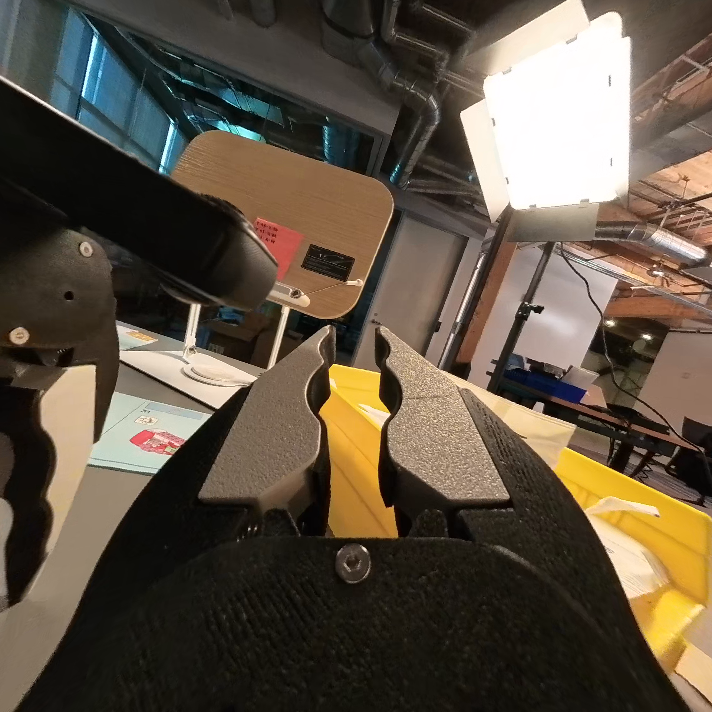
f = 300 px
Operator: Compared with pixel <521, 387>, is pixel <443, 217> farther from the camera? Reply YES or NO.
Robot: YES
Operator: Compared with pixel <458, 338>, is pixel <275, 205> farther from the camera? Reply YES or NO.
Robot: NO
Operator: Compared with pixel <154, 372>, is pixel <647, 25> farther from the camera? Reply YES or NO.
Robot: YES
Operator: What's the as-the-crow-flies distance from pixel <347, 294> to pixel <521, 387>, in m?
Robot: About 2.01m.
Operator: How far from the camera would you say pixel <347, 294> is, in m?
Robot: Looks like 0.43m.
